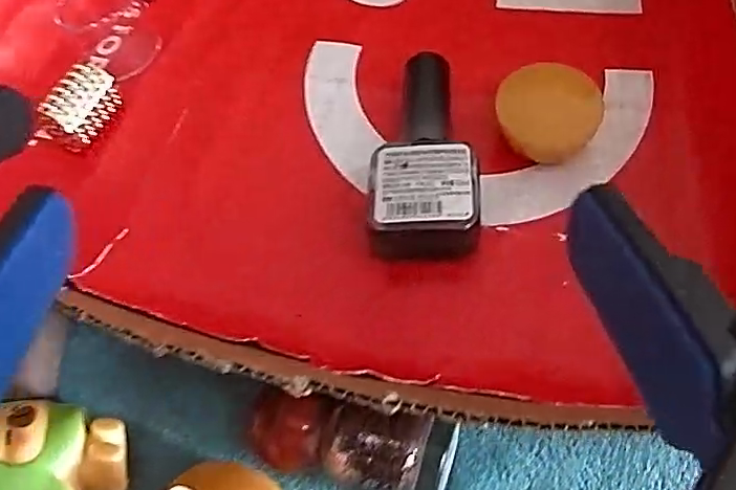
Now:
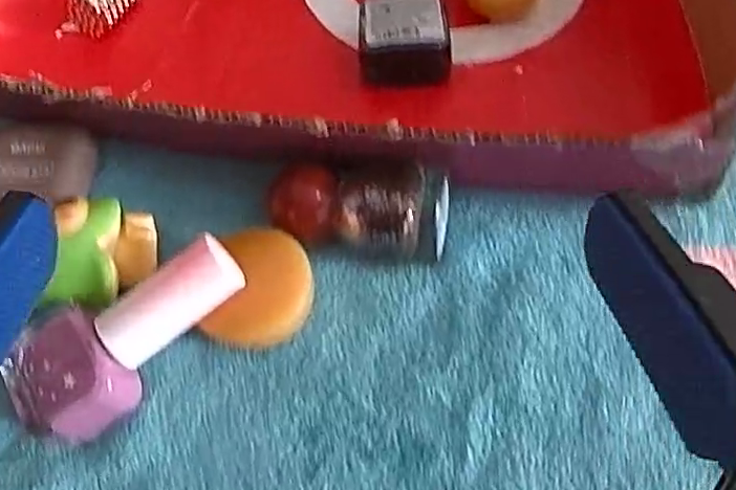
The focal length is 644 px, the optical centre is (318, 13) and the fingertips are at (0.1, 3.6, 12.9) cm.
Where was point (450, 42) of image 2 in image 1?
[479, 210]
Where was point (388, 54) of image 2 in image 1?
[402, 232]
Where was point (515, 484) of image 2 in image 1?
out of view
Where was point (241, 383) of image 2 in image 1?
out of view
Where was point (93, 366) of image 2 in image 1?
out of view
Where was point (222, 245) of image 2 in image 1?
out of view
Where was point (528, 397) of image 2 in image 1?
out of view
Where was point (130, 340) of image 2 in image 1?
out of view
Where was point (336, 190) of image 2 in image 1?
[326, 424]
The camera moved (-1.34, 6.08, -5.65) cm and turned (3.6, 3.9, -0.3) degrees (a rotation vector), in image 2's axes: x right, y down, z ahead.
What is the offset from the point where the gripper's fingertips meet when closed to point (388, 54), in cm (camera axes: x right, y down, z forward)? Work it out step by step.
Match in image 1: (402, 232)
Lens distortion: small
With the camera's turn undone = (402, 232) rotated by (-3.6, -3.9, 0.3) degrees = (358, 277)
Shift in y = 277 - 54 = 223 px
Pixels from centre = 277 - 13 = 264 px
Depth = (focal length * move down - pixels from centre * move ahead) / shift = (644 * 6.08 - 264 * (-5.65)) / 223 = (3915.52 - (-1491.6)) / 223 = 5407.12 / 223 = 24.2 cm
Right of the camera = (x - centre x) * depth / focal length = (388 - 318) * 24.2 / 644 = 2.6 cm
Down from the camera = (y - centre y) * depth / focal length = (54 - 13) * 24.2 / 644 = 1.5 cm
Offset = (right, down, depth) - fingertips = (2.6, 1.5, 24.2) - (0.1, 3.6, 12.9) = (2.5, -2.1, 11.3) cm
Between the fingers? no
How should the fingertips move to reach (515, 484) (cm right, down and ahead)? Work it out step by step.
Match in image 1: out of view, so can't triangulate
Depth by eye: about 12.4 cm
Right of the camera: about 4.9 cm
Down from the camera: about 11.8 cm
Offset = (right, down, depth) - fingertips = (4.9, 11.8, 12.4) - (0.1, 3.6, 12.9) = (4.8, 8.2, -0.5) cm
Between the fingers? no
